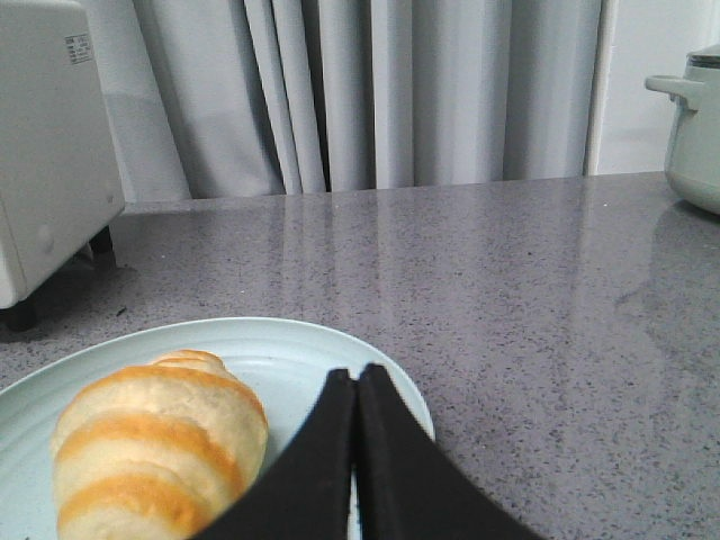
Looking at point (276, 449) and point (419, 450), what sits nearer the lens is point (419, 450).
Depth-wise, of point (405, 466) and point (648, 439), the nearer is point (405, 466).
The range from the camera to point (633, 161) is 26.6 inches.
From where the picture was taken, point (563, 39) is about 24.9 inches away.
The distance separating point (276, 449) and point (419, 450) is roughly 7.2 inches.
